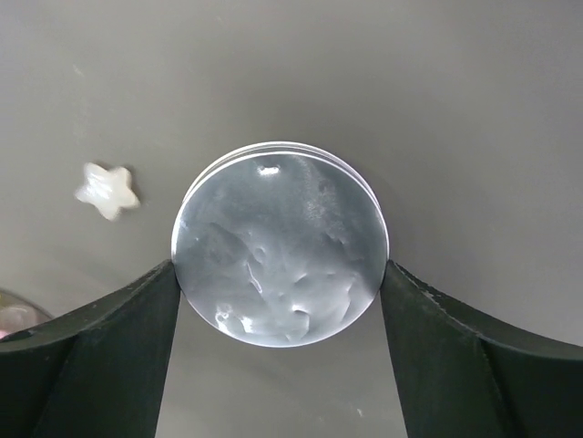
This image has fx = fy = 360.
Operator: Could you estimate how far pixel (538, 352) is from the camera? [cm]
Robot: It's roughly 6 centimeters from the lens.
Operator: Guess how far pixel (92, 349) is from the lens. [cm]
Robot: About 8 centimeters.
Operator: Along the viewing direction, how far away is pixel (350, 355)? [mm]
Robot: 172 millimeters or so.
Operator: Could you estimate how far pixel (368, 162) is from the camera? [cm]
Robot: Roughly 14 centimeters from the viewpoint.
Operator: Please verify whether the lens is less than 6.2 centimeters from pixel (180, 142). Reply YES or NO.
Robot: NO
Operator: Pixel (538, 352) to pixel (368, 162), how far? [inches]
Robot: 3 inches
